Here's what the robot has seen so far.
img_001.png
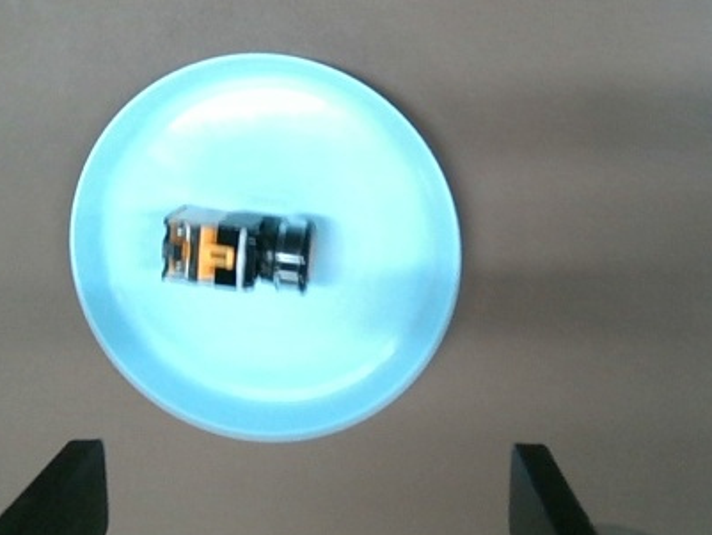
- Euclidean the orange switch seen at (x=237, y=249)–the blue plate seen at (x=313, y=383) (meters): 0.086
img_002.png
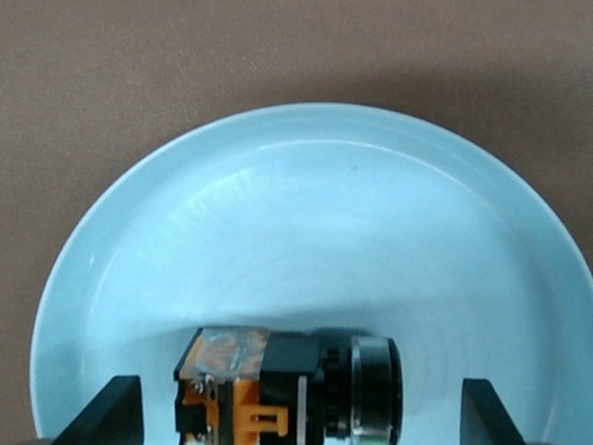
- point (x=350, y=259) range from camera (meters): 0.177
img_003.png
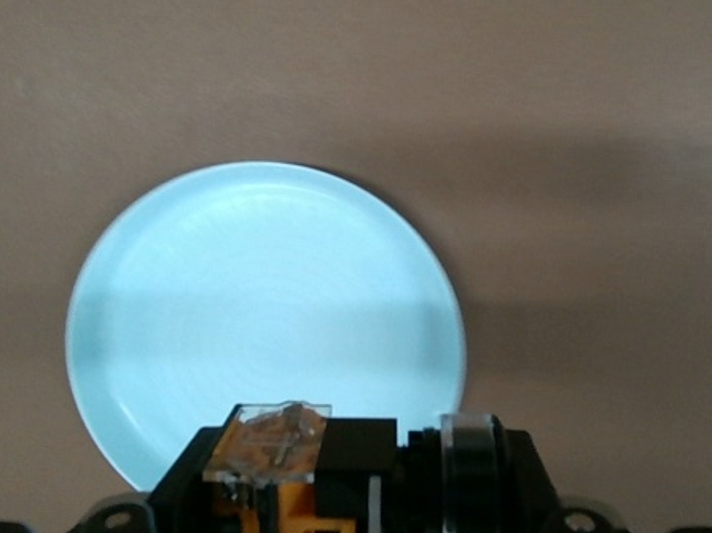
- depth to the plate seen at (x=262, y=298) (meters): 0.302
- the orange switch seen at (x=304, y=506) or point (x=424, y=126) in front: orange switch seen at (x=304, y=506)
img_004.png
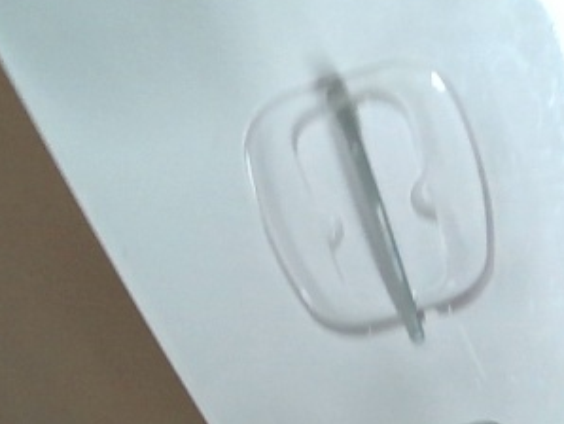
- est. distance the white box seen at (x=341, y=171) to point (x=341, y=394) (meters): 0.122
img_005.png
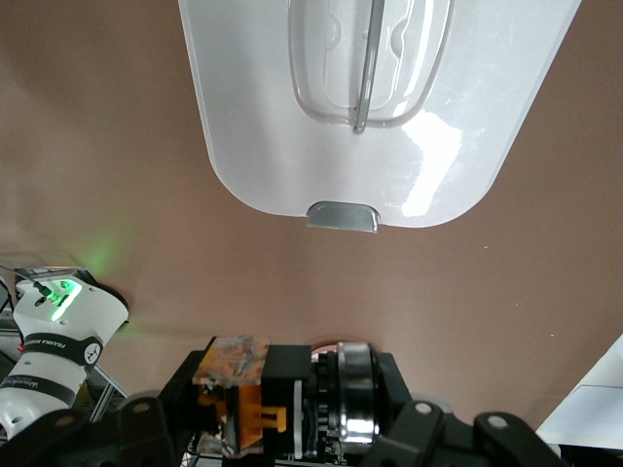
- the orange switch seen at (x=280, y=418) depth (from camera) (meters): 0.124
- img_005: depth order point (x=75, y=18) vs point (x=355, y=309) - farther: point (x=355, y=309)
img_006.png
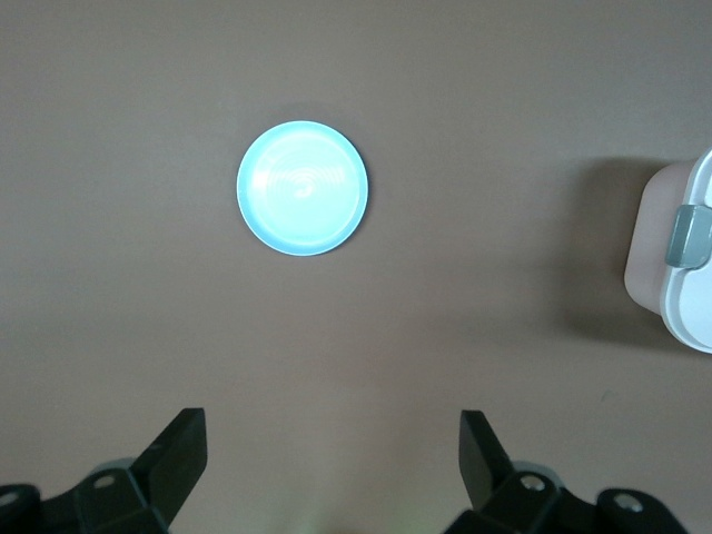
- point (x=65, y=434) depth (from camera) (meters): 0.707
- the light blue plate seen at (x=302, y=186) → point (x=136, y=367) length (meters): 0.392
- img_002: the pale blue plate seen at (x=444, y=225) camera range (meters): 0.171
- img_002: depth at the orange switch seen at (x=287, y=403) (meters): 0.158
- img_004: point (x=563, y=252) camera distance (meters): 0.325
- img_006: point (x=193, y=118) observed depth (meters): 0.615
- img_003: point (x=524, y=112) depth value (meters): 0.285
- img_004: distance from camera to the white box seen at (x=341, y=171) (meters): 0.312
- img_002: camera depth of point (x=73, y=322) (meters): 0.181
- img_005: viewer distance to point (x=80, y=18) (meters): 0.389
